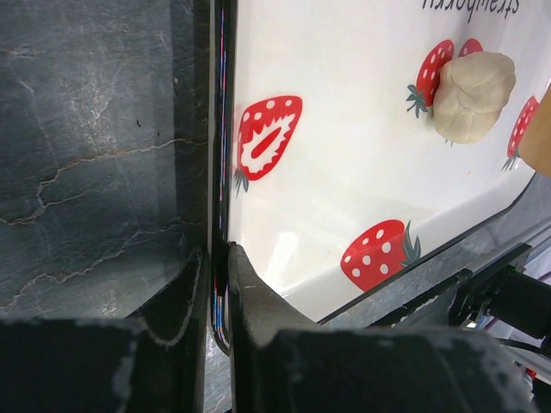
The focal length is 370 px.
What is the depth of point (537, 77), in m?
0.28
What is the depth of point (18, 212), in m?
0.10
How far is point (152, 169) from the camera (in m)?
0.12
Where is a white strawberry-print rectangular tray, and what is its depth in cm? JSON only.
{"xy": [357, 193], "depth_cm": 20.1}
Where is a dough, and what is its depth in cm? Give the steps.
Location: (476, 75)
Endpoints: (463, 142), (483, 51)
Apparent size = √((483 − 463)² + (142 − 51)²) = 93 px
True size ≈ 4.6 cm
Depth = focal length × true size ÷ apparent size = 370 × 4.6 ÷ 93 = 18.3 cm
